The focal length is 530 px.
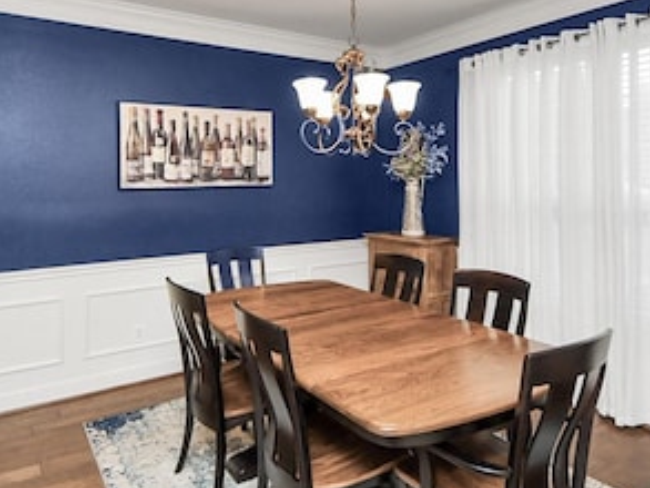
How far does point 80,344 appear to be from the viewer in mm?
3682

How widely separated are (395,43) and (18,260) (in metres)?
3.56

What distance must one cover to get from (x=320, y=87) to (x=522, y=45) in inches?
84.7

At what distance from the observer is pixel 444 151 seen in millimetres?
4436

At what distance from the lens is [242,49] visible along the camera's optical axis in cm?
416

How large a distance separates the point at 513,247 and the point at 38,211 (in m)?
3.28

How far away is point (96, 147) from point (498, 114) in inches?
115

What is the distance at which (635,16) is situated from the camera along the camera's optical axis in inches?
117

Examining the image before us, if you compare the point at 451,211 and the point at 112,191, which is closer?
the point at 112,191

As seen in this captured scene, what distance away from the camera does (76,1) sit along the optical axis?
3329 mm

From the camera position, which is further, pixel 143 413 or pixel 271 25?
pixel 271 25

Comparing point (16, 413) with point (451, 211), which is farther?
point (451, 211)

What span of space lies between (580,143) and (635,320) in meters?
1.11

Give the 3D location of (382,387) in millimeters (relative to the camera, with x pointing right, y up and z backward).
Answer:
(185, -446, -1809)

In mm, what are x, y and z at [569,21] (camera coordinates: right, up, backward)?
(1635, 1514, -3401)

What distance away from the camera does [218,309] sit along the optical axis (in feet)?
8.94

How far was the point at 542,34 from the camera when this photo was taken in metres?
3.57

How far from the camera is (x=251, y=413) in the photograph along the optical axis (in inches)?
96.1

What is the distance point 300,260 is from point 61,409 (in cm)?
211

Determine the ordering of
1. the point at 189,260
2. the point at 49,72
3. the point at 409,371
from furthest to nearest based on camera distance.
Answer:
the point at 189,260 > the point at 49,72 > the point at 409,371

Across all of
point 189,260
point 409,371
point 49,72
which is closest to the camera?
point 409,371

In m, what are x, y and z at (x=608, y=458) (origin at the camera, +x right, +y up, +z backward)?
(1.48, -1.08, -2.99)

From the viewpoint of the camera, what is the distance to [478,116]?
3989mm
